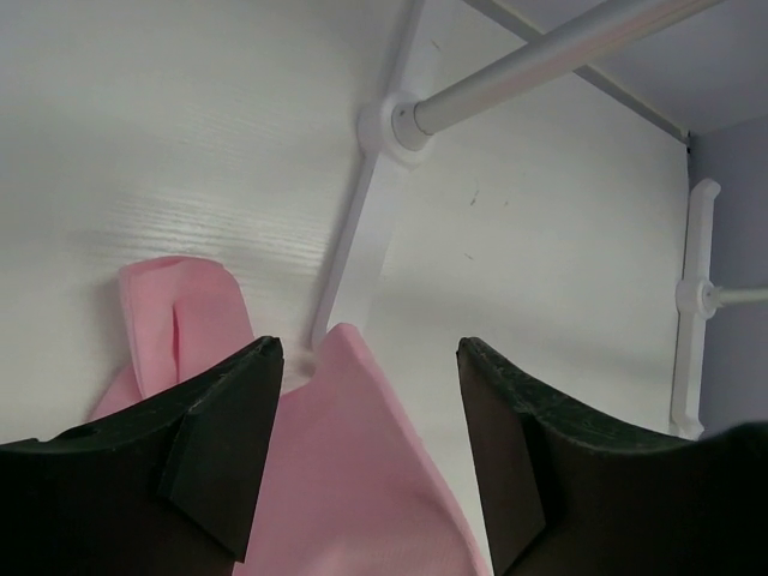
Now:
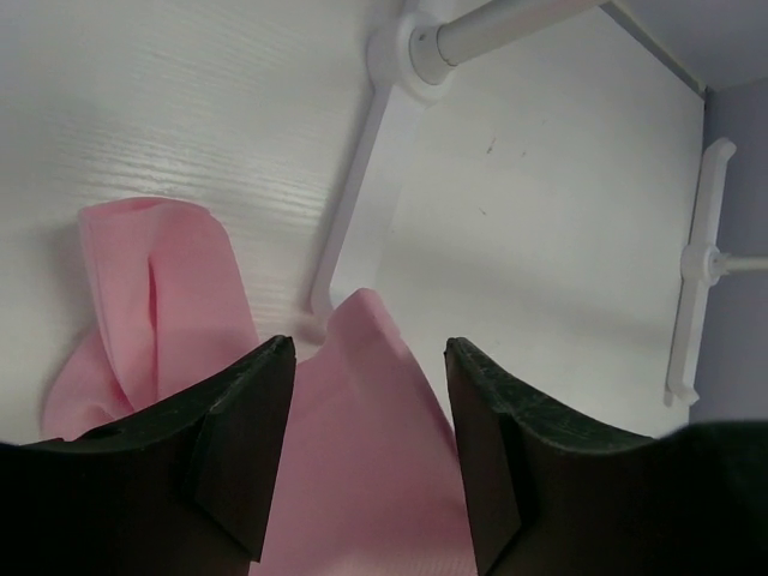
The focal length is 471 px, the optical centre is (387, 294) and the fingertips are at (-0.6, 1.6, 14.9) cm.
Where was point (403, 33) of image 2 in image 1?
[386, 110]
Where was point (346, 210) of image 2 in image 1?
[341, 260]
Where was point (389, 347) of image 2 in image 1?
[367, 373]
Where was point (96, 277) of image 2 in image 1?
[131, 321]
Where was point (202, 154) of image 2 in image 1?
[218, 218]
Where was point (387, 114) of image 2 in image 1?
[374, 177]
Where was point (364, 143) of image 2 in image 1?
[355, 202]
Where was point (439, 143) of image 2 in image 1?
[425, 199]
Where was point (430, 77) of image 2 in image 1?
[411, 145]
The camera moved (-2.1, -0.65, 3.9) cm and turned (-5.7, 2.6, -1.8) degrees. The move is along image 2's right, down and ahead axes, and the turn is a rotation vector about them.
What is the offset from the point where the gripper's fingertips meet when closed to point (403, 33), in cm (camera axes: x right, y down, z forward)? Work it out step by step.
In image 1: (386, 110)
Lens distortion: small
Corrected for the turn = (386, 110) rotated by (5.7, -2.6, 1.8) degrees = (371, 53)
Disparity in x = 371 - 403 = -32 px
Pixels from centre = 371 - 387 = -16 px
Depth = (focal length * move right - pixels from centre * move ahead) / disparity = (471 * (-2.1) - (-16) * 3.9) / (-32) = (-989.1 - (-62.4)) / (-32) = -926.7 / (-32) = 29.0 cm
Right of the camera ≈ 1.0 cm
Down from the camera ≈ -16.3 cm
From the fingertips = (right, down, depth) - fingertips = (1.0, -16.3, 29.0) - (-0.6, 1.6, 14.9) = (1.6, -17.9, 14.1) cm
Is that point where the fingertips would close? no
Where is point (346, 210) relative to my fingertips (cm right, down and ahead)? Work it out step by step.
In image 1: (341, 260)
Lens distortion: small
Corrected for the turn = (341, 260) rotated by (5.7, -2.6, 1.8) degrees = (320, 210)
Disparity in x = 320 - 346 = -26 px
Pixels from centre = 320 - 387 = -67 px
Depth = (focal length * move right - pixels from centre * move ahead) / disparity = (471 * (-2.1) - (-67) * 3.9) / (-26) = (-989.1 - (-261.3)) / (-26) = -727.8 / (-26) = 28.0 cm
Right of the camera = (x - centre x) * depth / focal length = (346 - 387) * 28.0 / 471 = -2.4 cm
Down from the camera = (y - centre y) * depth / focal length = (210 - 294) * 28.0 / 471 = -5.0 cm
From the fingertips = (right, down, depth) - fingertips = (-2.4, -5.0, 28.0) - (-0.6, 1.6, 14.9) = (-1.8, -6.6, 13.1) cm
Is that point where the fingertips would close? no
